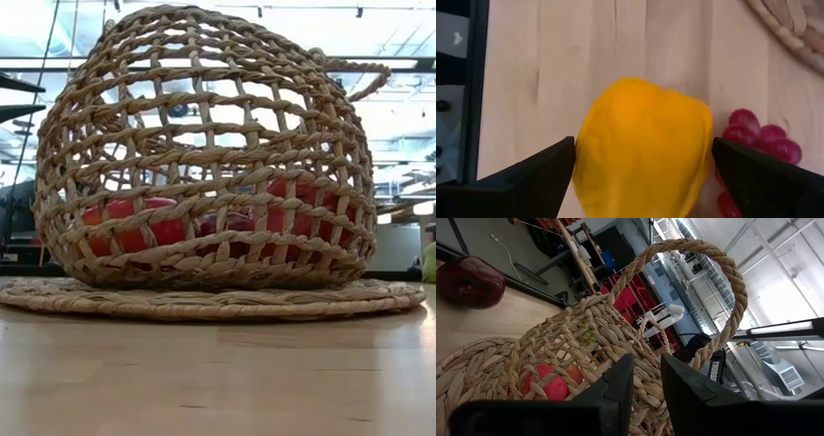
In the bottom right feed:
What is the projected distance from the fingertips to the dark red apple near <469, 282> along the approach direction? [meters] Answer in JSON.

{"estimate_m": 0.172}

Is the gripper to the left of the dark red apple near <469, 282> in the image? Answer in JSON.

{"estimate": false}

